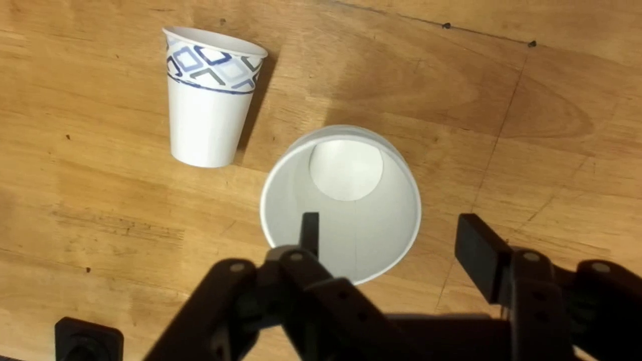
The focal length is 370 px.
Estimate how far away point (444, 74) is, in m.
0.305
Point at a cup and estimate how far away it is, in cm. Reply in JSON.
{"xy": [214, 61], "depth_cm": 24.9}
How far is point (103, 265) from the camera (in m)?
0.395
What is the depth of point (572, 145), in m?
0.314
